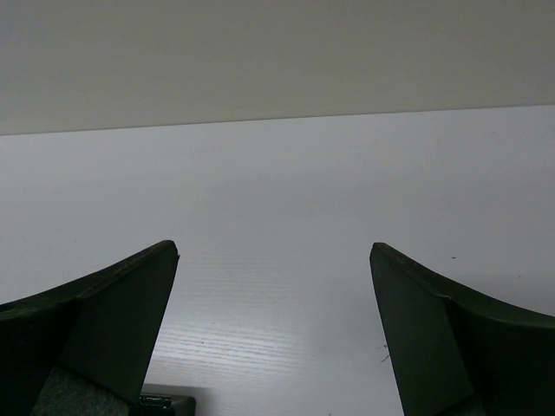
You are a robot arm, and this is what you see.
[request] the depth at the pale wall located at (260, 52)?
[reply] roughly 13.5 inches
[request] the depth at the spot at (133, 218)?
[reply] roughly 17.6 inches
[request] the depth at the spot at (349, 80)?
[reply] roughly 14.8 inches
